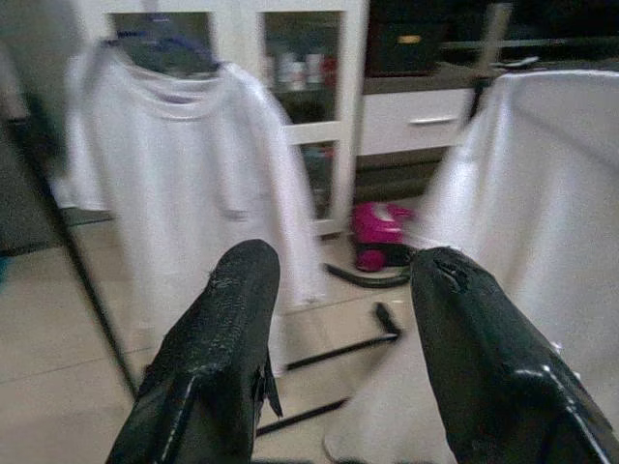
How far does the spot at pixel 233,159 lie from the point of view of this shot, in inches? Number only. 20.4
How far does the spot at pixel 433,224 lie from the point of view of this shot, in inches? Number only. 16.6
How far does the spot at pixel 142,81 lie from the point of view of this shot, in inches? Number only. 19.6
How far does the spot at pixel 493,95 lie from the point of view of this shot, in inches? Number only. 15.1
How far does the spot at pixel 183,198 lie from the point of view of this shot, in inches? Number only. 22.5
